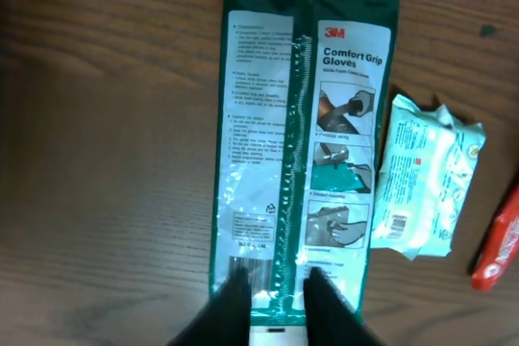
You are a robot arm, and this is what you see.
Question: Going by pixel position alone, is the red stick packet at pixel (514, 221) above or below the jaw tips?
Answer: The red stick packet at pixel (514, 221) appears above the jaw tips in the picture.

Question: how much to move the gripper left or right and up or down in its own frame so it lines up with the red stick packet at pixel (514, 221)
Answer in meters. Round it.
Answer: You'd move 0.22 meters right and 0.09 meters down.

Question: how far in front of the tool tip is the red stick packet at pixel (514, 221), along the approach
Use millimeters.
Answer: The red stick packet at pixel (514, 221): 164 millimeters.

